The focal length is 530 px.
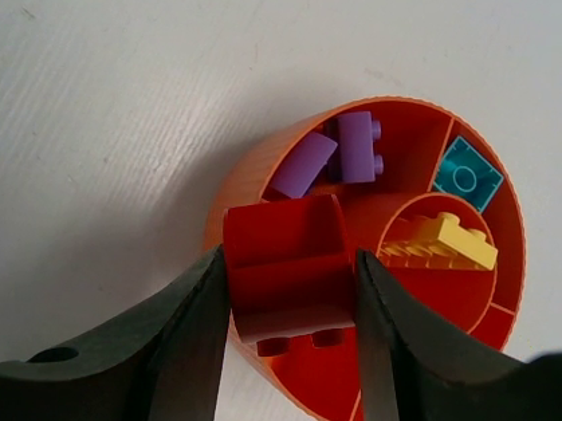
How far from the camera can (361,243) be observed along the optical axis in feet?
0.66

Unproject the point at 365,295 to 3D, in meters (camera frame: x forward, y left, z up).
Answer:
(0.114, -0.018, -0.019)

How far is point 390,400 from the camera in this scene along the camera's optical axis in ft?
0.25

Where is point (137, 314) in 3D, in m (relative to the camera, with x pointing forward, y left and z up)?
(0.098, 0.026, -0.019)

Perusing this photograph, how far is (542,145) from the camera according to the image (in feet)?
1.28

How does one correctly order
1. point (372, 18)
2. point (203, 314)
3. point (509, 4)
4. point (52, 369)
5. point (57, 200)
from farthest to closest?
point (509, 4), point (372, 18), point (57, 200), point (203, 314), point (52, 369)

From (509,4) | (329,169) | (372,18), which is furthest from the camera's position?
(509,4)

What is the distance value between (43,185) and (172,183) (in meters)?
0.06

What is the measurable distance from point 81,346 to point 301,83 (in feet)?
0.83

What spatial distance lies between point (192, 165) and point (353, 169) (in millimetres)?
98

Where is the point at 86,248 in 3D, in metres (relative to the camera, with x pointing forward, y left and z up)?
(0.269, 0.097, -0.019)

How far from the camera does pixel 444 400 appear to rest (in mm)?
45

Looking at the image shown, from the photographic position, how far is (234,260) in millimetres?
144

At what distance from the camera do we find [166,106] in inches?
11.14

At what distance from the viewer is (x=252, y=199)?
20.8 centimetres

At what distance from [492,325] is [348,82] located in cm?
16.6

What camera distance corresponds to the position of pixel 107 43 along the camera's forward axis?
0.891ft

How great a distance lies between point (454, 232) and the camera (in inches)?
8.01

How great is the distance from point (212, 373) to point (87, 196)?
177mm

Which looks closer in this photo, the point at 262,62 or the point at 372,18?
the point at 262,62

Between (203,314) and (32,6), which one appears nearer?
(203,314)

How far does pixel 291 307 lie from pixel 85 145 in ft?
0.56
